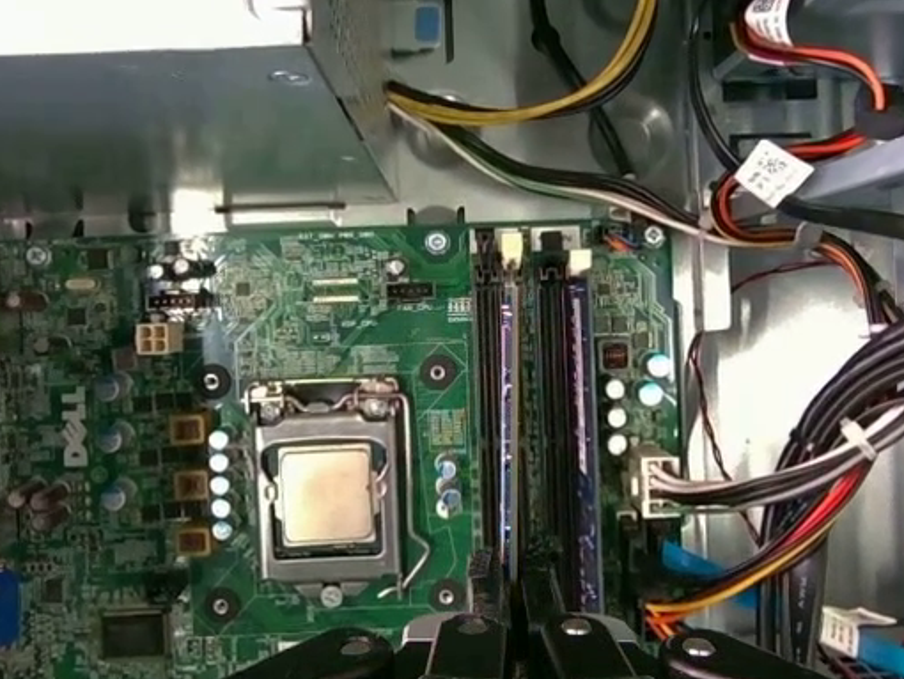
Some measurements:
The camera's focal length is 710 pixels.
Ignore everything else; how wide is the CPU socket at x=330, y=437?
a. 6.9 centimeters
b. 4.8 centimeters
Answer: b. 4.8 centimeters
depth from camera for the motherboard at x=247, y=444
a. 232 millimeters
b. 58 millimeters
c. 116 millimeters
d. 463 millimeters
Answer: a. 232 millimeters
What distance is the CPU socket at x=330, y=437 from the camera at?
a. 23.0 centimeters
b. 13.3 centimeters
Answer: a. 23.0 centimeters
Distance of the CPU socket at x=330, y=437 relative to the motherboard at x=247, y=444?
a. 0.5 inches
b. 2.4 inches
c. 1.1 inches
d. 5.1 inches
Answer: c. 1.1 inches
